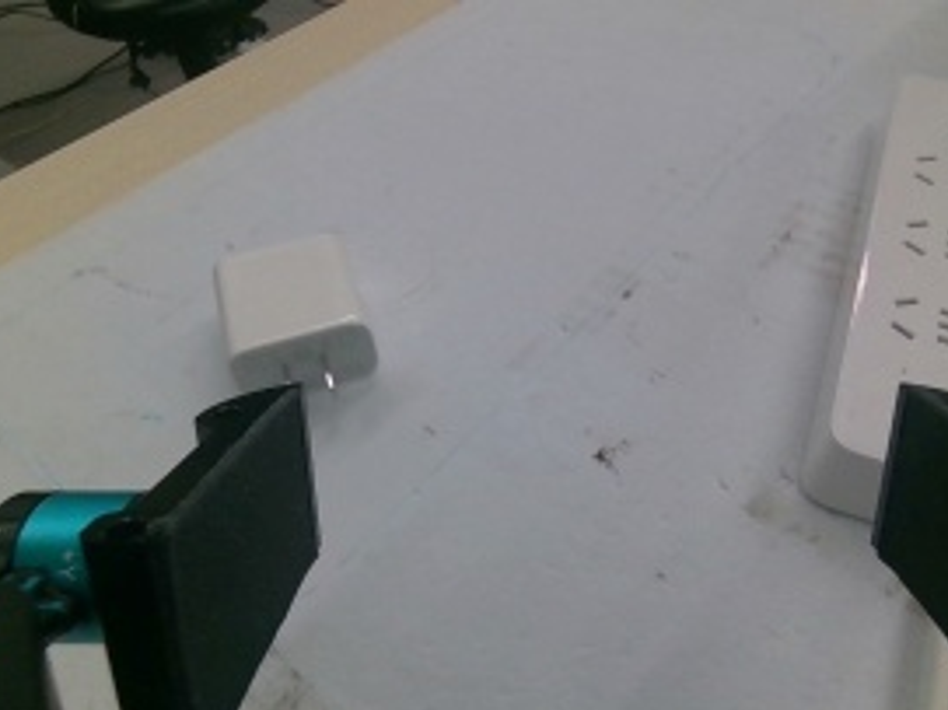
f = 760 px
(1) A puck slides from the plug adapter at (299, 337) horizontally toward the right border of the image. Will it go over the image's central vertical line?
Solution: yes
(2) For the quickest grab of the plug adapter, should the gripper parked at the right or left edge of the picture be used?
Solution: left
